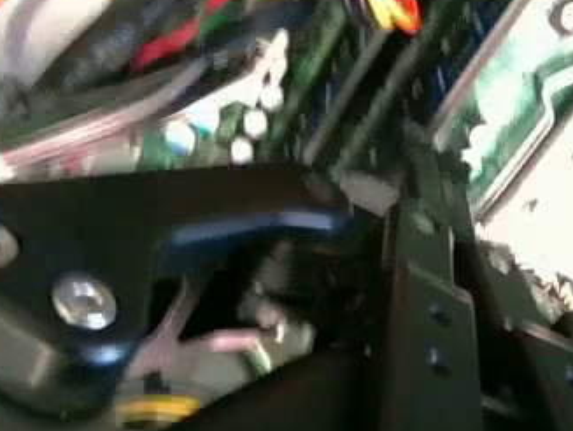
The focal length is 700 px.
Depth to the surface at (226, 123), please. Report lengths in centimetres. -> Approx. 18.3 centimetres
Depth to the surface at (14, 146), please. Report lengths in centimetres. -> Approx. 12.4 centimetres
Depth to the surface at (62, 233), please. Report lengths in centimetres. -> Approx. 8.1 centimetres
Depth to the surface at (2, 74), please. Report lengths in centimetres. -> Approx. 20.5 centimetres
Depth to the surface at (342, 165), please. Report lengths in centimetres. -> Approx. 18.9 centimetres
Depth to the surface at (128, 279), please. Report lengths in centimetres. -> Approx. 7.9 centimetres
